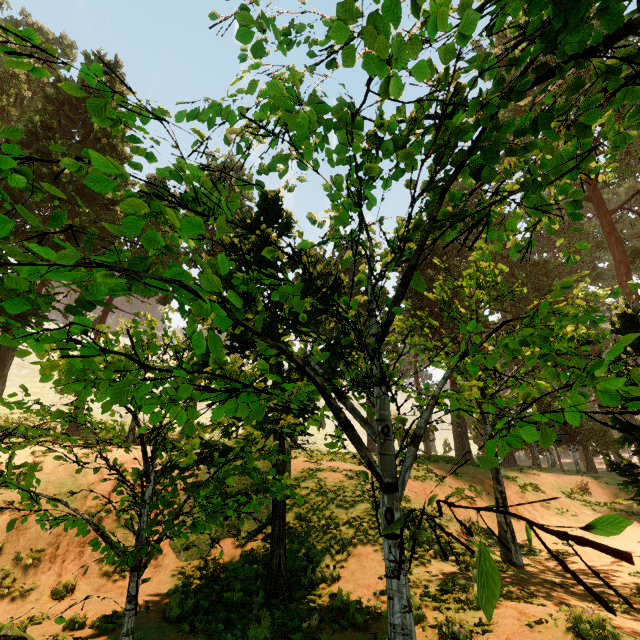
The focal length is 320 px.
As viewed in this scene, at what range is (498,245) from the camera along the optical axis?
697 centimetres

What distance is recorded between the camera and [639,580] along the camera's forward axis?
1007cm

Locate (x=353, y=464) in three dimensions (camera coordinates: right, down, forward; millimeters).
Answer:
(2054, 8862, 19625)

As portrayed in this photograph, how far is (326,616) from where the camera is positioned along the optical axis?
7.74m

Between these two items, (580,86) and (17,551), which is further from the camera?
(17,551)

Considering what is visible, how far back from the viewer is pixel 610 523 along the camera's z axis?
1.00 meters

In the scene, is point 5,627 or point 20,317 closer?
point 5,627

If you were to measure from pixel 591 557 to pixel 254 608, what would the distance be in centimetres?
1332

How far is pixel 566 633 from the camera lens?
18.5 feet

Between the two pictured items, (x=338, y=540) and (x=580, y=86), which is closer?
(x=580, y=86)

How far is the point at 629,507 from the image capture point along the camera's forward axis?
18.6 meters

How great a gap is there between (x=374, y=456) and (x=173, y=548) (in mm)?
16616

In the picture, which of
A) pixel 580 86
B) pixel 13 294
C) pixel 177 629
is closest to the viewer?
pixel 13 294

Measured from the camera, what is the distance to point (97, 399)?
3471mm

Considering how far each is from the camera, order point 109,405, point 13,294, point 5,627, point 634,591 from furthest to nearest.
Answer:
point 634,591 → point 5,627 → point 109,405 → point 13,294

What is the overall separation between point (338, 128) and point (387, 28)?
14.6 feet

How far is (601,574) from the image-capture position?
1068 centimetres

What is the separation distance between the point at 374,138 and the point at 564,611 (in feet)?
28.9

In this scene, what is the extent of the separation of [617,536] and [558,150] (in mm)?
20473

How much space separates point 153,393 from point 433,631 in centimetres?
823

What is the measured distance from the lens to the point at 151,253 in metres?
4.71

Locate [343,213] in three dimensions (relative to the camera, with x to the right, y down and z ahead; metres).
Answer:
(0.19, -0.84, 2.53)

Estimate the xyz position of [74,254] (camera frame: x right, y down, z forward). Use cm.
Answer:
(-137, -37, 179)
